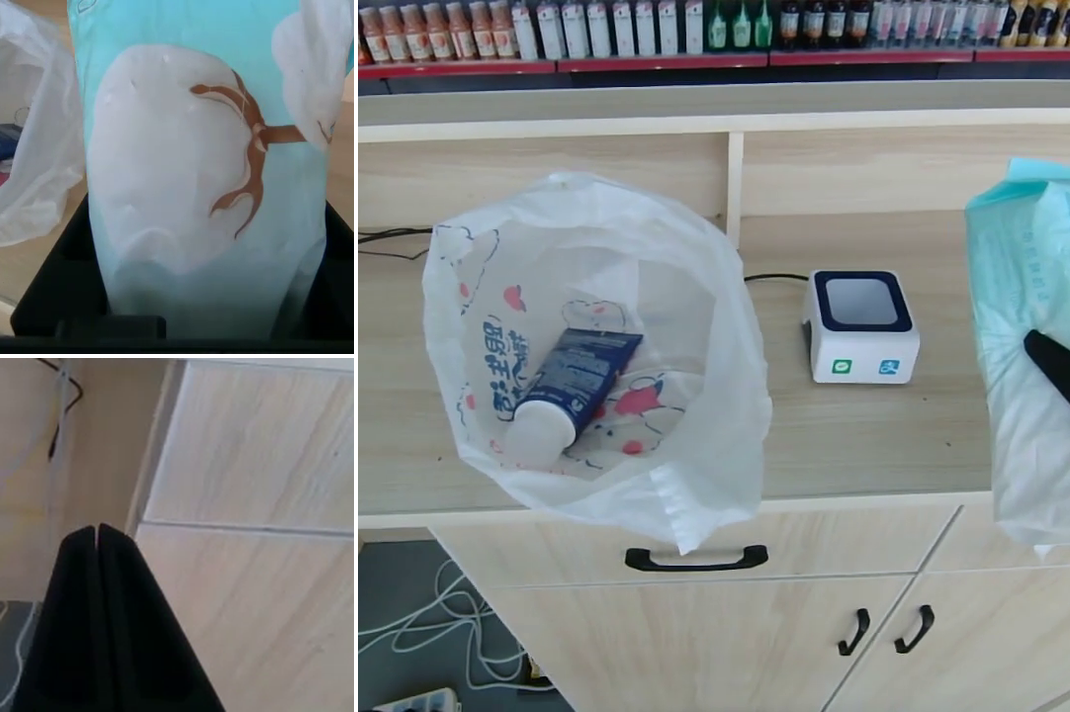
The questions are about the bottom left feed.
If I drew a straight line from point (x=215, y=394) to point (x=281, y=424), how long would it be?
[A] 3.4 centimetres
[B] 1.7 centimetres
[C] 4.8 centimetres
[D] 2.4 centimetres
[C] 4.8 centimetres

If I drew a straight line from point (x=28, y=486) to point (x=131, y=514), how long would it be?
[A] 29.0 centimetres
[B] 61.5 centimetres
[B] 61.5 centimetres

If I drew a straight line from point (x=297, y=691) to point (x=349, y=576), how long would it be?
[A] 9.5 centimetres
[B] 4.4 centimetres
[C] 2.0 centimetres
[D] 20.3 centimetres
[D] 20.3 centimetres

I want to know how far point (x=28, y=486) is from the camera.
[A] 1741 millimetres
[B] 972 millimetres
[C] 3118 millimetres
[B] 972 millimetres

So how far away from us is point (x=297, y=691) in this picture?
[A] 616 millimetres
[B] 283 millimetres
[A] 616 millimetres

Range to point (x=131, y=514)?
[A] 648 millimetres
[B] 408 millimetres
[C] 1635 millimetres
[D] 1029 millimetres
[B] 408 millimetres

